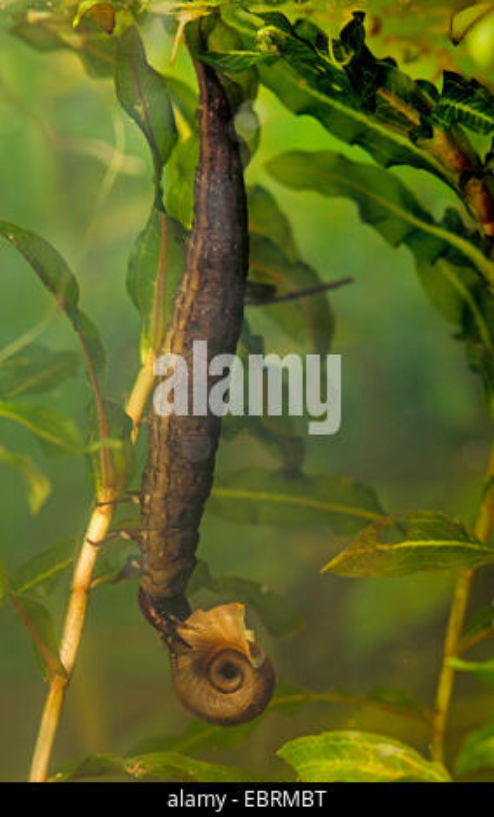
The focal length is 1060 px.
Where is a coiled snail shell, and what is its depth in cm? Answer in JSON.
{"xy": [221, 668], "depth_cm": 11.1}
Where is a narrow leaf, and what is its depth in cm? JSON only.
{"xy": [153, 769], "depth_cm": 11.3}
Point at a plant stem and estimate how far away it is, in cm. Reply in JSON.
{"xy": [82, 600], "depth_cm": 11.4}
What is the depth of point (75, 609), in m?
0.114
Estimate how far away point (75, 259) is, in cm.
11.4
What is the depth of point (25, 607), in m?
0.112
